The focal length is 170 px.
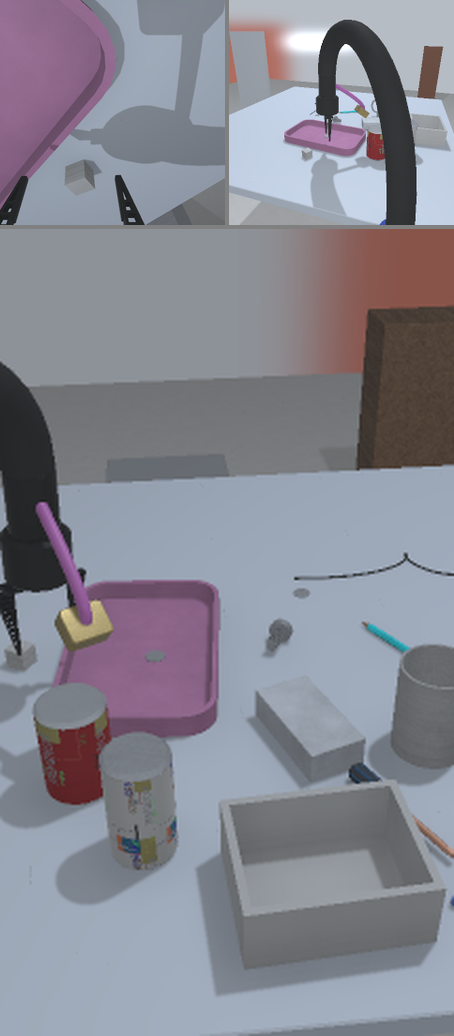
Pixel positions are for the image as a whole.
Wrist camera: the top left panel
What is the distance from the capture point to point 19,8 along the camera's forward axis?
0.116 metres

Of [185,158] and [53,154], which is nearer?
[53,154]

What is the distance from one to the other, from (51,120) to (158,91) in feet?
0.361

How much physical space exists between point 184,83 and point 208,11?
0.058m

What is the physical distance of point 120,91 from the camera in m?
0.171

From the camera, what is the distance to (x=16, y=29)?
12.2cm

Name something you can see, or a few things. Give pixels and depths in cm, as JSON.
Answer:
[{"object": "block", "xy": [79, 177], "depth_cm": 19.6}]

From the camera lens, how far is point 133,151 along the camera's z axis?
0.222 meters

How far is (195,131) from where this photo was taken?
0.219 metres

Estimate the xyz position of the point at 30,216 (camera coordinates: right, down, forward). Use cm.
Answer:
(-14.3, 18.2, 27.8)

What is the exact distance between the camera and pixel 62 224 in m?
0.309

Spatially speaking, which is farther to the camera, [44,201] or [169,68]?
[44,201]

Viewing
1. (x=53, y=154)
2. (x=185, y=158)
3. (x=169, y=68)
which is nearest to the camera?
(x=169, y=68)

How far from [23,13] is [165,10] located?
10.2 centimetres

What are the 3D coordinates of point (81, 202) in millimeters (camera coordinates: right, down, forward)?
(-51, 149, 274)

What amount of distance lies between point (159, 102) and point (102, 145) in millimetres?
80

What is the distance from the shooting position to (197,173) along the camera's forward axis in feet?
0.893

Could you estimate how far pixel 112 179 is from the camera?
249 mm
